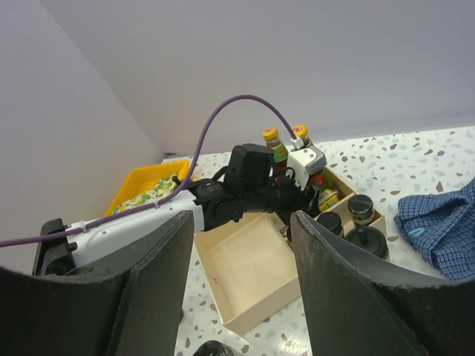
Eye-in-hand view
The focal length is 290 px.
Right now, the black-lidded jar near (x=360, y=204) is 394 millimeters from the gripper tips.
